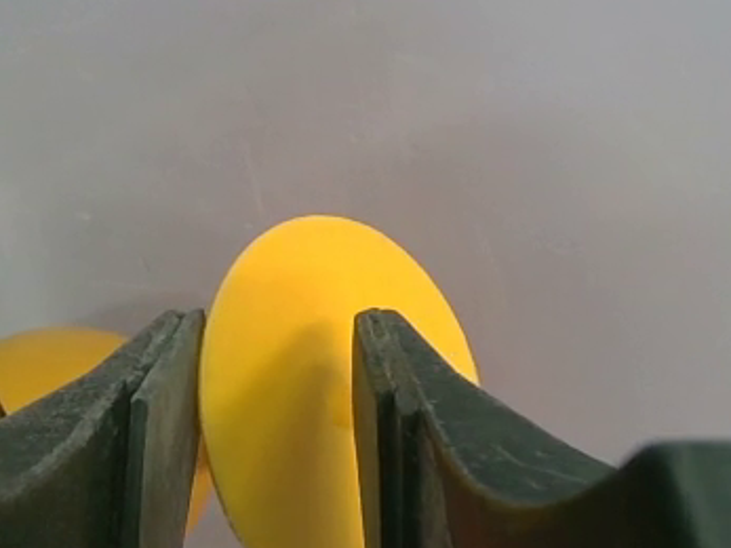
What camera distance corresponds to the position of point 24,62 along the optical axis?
38.6 centimetres

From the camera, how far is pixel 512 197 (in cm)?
22.4

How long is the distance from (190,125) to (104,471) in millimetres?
242

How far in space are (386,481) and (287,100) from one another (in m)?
0.187

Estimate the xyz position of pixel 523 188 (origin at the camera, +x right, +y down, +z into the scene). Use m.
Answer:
(0.042, -0.023, 0.221)

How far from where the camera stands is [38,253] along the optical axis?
0.408 m

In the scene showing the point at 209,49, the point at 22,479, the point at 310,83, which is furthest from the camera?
the point at 209,49

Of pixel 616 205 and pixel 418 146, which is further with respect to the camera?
pixel 418 146

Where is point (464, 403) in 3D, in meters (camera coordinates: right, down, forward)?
(0.011, 0.015, 0.097)

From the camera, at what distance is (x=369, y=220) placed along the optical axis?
10.17 inches

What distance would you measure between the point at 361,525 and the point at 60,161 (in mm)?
290

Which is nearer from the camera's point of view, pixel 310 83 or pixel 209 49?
pixel 310 83

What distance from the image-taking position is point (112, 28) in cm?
33.3

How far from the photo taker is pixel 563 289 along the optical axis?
0.722 feet

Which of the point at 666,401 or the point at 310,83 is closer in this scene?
the point at 666,401

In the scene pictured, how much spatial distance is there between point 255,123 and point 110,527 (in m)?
0.214

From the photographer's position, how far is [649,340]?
0.682ft

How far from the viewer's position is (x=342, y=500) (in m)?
0.144

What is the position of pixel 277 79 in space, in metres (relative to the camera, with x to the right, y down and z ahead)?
(-0.030, -0.065, 0.274)

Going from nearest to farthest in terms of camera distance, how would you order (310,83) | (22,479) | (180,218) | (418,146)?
(22,479) < (418,146) < (310,83) < (180,218)

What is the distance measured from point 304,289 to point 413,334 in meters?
0.032

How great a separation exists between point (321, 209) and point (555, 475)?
20.4cm

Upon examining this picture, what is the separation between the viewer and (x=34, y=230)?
40.7cm
